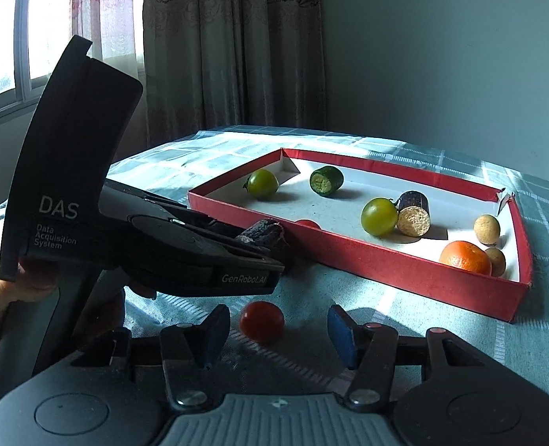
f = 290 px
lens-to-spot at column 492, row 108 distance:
79.1 cm
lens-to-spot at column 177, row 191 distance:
39.2 cm
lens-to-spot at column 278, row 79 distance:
120.0 cm
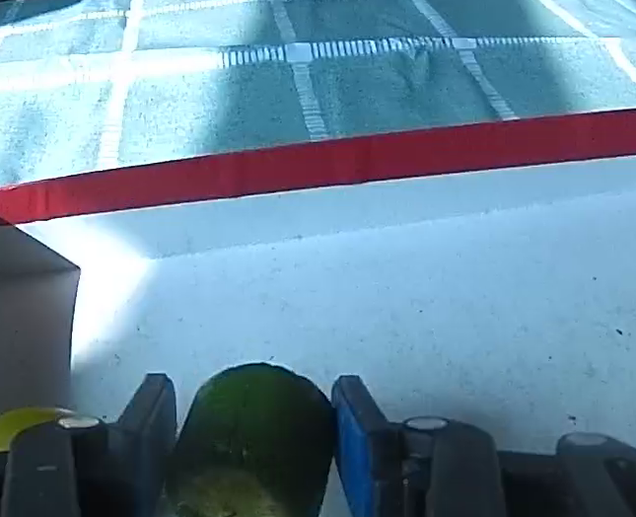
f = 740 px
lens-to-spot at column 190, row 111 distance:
33.6 cm
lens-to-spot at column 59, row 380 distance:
20.6 cm
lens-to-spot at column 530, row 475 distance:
9.6 cm
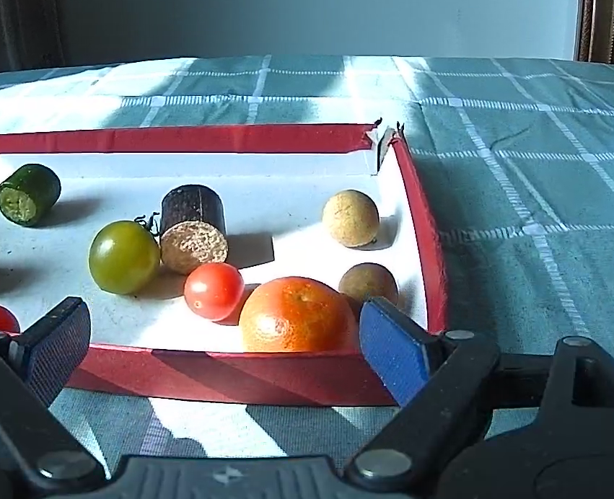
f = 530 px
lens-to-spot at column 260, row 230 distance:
30.1 cm
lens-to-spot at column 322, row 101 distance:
47.4 cm
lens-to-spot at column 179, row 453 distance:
18.5 cm
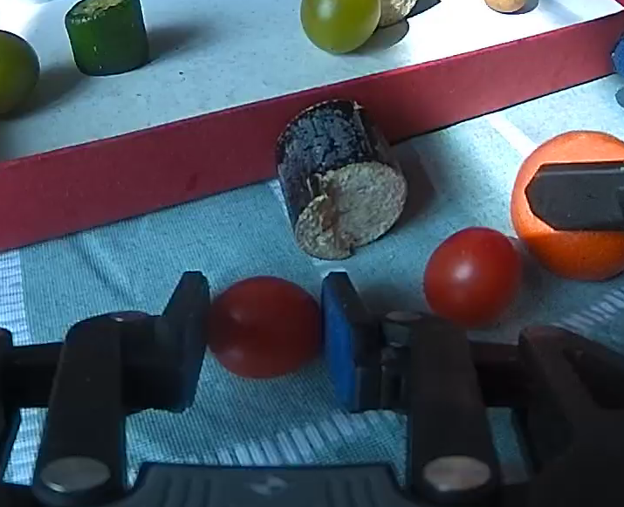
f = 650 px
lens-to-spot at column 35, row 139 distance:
22.3 cm
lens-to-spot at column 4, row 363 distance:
9.0 cm
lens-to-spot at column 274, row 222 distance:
20.0 cm
